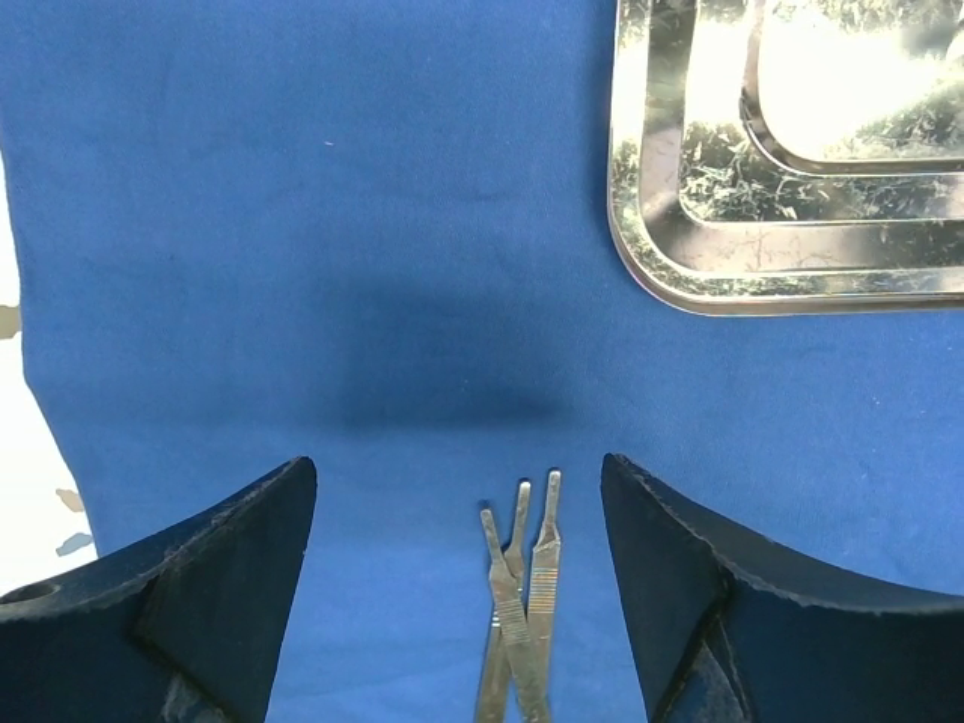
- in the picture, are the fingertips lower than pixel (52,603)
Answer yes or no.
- No.
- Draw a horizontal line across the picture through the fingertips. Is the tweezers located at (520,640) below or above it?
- In the picture, the tweezers located at (520,640) is below the fingertips.
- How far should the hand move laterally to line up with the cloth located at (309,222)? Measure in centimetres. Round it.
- Probably 4 centimetres to the left.
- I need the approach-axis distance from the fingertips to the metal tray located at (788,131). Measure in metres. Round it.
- I'd say 0.06 metres.
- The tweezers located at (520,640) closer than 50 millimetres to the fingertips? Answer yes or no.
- no
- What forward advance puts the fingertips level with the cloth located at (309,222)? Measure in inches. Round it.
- Approximately 2 inches.
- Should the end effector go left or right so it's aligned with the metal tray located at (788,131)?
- Hmm, right.
